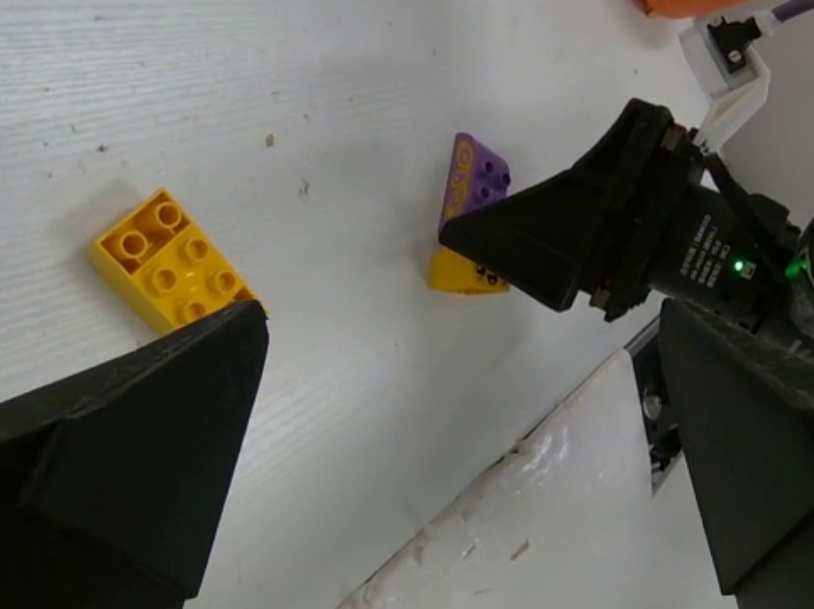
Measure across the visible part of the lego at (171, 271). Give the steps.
Real size ≈ 3.5 cm
Opposite edges: (130, 306), (208, 241)
Apparent size = √((208 − 130)² + (306 − 241)²) = 102 px
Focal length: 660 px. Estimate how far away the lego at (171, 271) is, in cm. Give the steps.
Distance = focal length × real size ÷ apparent size = 660 × 3.5 ÷ 102 = 22.6 cm
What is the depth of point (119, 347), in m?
0.235
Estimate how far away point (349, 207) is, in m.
0.322
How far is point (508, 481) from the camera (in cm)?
39.0
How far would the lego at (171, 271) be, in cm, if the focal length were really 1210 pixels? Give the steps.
Distance = focal length × real size ÷ apparent size = 1210 × 3.5 ÷ 102 = 41.5 cm
